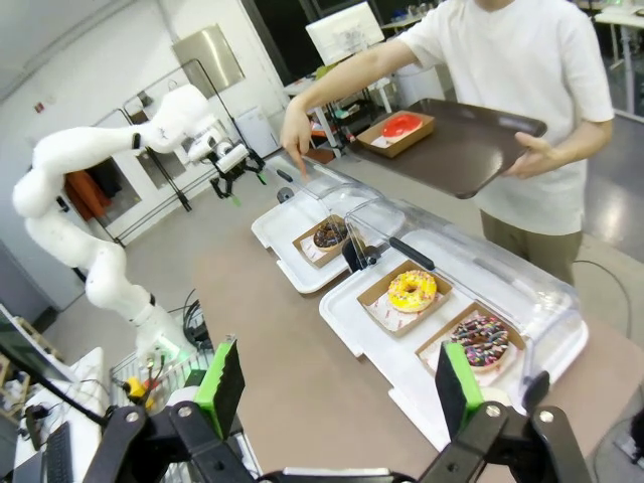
How far is the spot at column 143, row 71 away from the spot at column 609, row 391, in metres? A rough figure will do. Leave out the unit.
4.5
Guess how far the spot at column 623, row 212 is from the lens. Give it in metres. A rough figure will do. Leave out the unit.
1.6
the camera and the spot at column 482, row 292 more than 1 meter apart?
No
Is the spot at column 244, row 127 further back in the scene than the spot at column 609, row 391?
Yes
Tell which is farther away: the spot at column 434, row 266 or the spot at column 143, row 71.
spot at column 143, row 71
How far away from the viewer does the spot at column 27, row 296 sit, in metres? A rough figure will do. Leave out the unit.
3.4
how far the spot at column 244, row 127 from the spot at column 623, row 212
Give it in metres. A rough figure will do. Leave out the unit.
3.8
